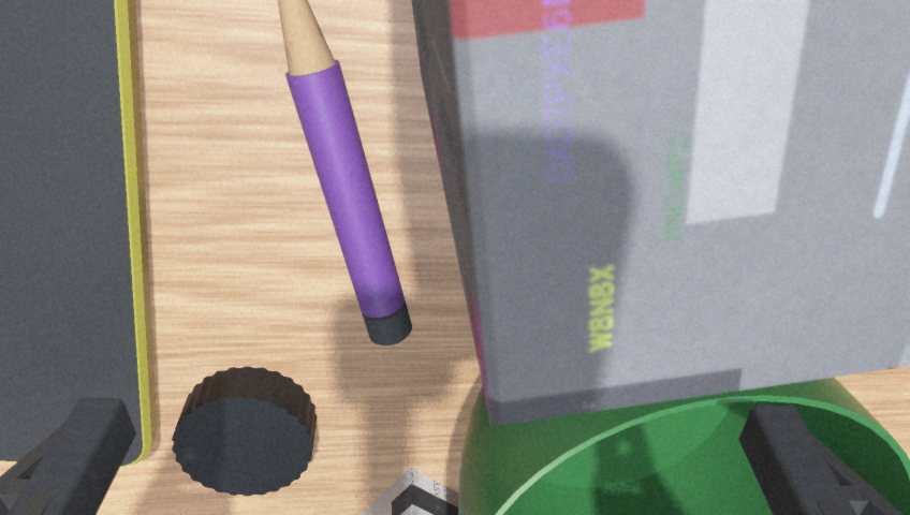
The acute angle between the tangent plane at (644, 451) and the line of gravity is 90 degrees.
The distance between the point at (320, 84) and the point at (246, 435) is 4.0 inches.
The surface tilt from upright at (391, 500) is 0 degrees.
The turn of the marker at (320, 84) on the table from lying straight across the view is 79 degrees.
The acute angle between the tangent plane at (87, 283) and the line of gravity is 90 degrees.
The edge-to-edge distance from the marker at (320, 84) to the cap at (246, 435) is 1.2 inches.
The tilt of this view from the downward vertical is 30 degrees.
